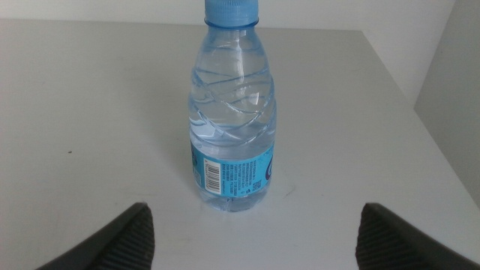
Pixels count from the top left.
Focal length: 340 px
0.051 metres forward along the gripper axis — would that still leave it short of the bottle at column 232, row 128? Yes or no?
Yes

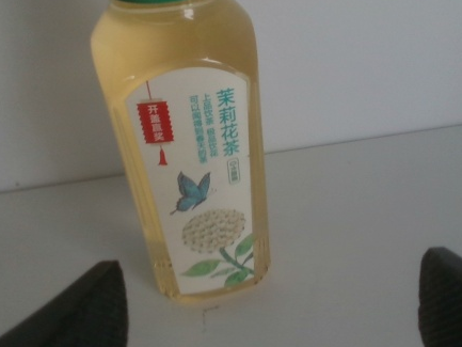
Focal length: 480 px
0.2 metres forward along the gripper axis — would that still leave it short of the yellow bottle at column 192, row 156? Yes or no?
No

